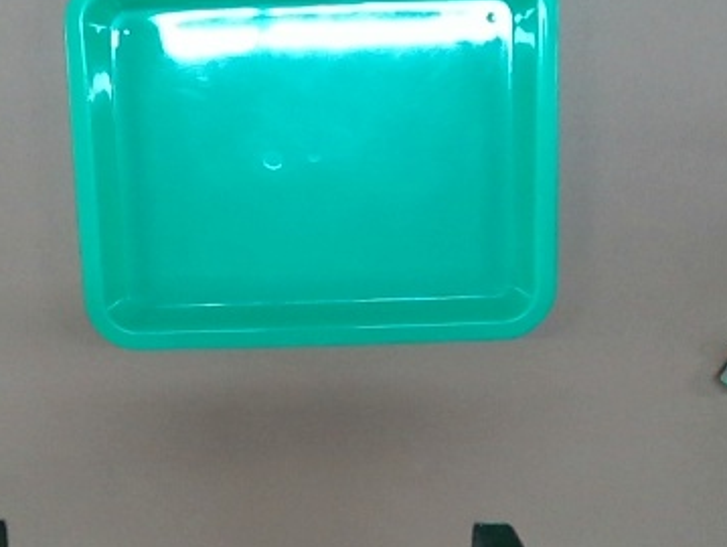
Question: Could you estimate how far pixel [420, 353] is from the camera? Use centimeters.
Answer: Estimated at 59.6 centimeters.

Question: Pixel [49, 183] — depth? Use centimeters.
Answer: Roughly 55.5 centimeters.

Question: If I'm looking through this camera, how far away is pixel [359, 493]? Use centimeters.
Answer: Somewhere near 61.2 centimeters.

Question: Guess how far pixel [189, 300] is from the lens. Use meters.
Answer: Maybe 0.576 meters.

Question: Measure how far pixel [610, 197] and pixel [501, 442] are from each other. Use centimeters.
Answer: approx 20.0 centimeters

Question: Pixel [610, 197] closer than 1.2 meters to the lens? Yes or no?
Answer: Yes

